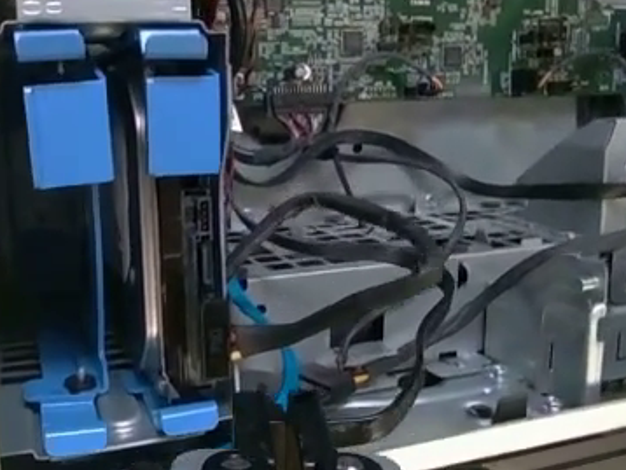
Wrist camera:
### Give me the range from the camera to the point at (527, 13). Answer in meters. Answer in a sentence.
In this image, the depth of the point at (527, 13) is roughly 0.384 m.

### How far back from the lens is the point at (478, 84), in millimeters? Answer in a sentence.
The point at (478, 84) has a depth from the camera of 380 mm.

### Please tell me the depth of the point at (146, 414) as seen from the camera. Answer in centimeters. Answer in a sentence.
Looking through the camera, the point at (146, 414) is about 20.2 cm away.

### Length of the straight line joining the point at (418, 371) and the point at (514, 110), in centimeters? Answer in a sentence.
A string stretched from the point at (418, 371) to the point at (514, 110) would measure 19.3 cm.

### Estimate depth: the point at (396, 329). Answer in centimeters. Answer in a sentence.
The point at (396, 329) appears at a camera distance of 28.5 cm.

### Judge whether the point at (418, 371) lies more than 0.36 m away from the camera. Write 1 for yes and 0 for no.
0

